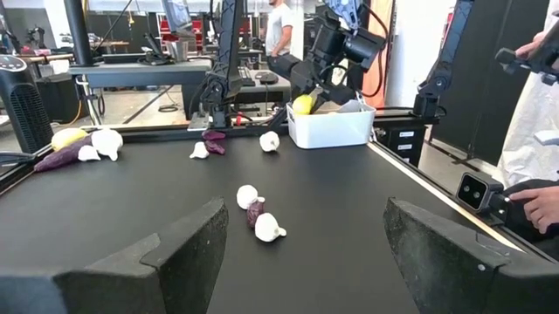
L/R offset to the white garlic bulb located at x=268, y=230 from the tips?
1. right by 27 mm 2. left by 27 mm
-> 2. left by 27 mm
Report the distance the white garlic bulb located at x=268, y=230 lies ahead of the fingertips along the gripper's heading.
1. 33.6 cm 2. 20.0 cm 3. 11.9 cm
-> 2. 20.0 cm
